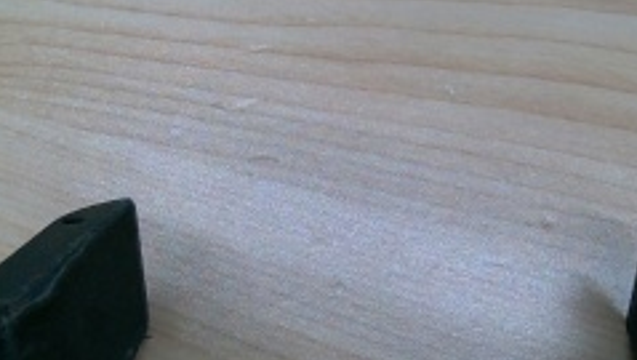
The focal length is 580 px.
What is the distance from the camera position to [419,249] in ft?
0.346

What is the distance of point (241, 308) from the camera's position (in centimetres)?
10.1

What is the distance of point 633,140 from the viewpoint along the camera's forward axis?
116 millimetres

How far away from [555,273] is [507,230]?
0.037 ft

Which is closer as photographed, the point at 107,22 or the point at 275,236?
the point at 275,236

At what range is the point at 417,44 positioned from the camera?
0.424 feet

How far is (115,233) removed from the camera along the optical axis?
80mm

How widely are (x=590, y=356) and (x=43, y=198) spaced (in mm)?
104

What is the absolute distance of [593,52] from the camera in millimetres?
127

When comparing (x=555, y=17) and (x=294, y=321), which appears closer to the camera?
(x=294, y=321)

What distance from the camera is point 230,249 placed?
107mm

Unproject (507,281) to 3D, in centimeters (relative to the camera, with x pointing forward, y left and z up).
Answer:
(10.2, -3.4, -1.8)

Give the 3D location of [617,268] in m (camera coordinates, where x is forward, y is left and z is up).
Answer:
(0.102, -0.054, -0.016)

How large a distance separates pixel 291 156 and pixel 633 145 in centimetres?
6.9

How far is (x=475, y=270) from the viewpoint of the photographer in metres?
0.103

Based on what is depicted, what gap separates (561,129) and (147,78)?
0.087 m

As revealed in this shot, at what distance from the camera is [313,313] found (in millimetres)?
100

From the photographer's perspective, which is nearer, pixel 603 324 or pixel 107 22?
pixel 603 324

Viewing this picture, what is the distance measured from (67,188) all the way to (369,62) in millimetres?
67

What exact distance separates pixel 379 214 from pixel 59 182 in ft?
0.206

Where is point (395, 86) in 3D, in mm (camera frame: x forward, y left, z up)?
(124, -17, 20)
